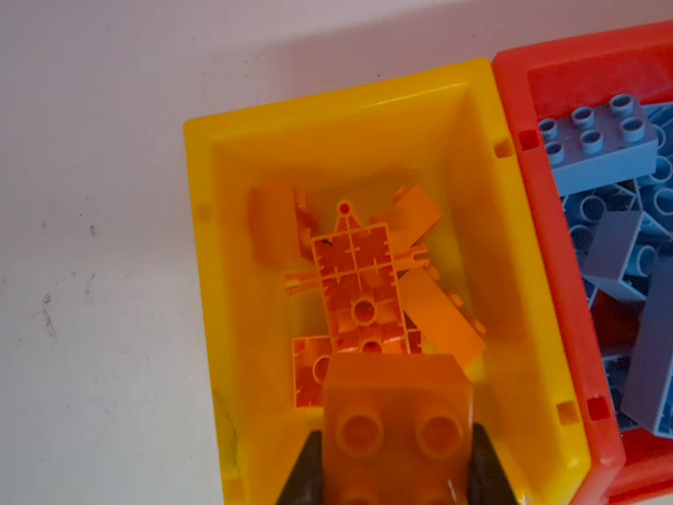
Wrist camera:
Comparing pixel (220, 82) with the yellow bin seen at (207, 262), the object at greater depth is pixel (220, 82).
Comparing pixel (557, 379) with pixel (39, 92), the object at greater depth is pixel (39, 92).
